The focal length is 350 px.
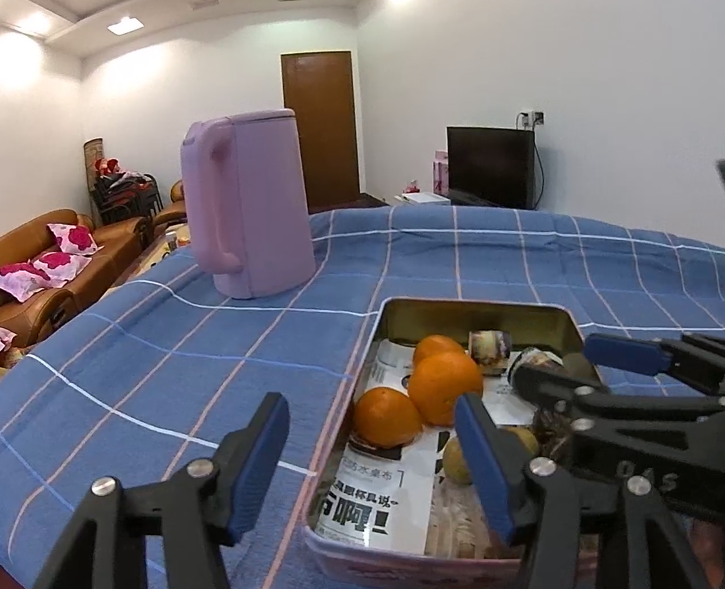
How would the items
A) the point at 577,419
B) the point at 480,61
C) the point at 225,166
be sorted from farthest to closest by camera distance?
the point at 480,61 → the point at 225,166 → the point at 577,419

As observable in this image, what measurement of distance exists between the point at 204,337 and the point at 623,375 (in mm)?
386

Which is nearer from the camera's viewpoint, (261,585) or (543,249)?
(261,585)

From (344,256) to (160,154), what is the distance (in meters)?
4.17

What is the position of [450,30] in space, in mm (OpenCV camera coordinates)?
(604, -1870, 1874)

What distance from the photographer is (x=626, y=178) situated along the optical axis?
3.447 feet

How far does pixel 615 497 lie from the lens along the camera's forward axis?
0.06 meters

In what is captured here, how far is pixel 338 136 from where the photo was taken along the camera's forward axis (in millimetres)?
4122

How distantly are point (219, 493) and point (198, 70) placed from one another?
4590mm

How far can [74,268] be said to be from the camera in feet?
5.65

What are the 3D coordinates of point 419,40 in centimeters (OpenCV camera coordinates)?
(45.2, -212.4, 230.4)

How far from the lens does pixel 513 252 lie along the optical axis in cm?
42.0

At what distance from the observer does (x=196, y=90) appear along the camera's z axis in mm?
3283

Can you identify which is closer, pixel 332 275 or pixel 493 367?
pixel 493 367

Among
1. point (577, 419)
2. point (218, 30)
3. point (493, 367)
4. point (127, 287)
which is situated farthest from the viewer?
point (218, 30)

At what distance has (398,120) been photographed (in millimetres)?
3109

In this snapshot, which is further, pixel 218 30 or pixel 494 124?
pixel 218 30

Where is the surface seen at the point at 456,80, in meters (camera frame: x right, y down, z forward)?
(0.638, -1.503, 2.032)

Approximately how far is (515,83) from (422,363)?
194.9 centimetres

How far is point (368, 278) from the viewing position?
0.42 metres

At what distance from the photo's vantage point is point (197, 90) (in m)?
3.29

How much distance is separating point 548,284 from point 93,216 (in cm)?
449.0

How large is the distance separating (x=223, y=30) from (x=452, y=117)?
3159 mm
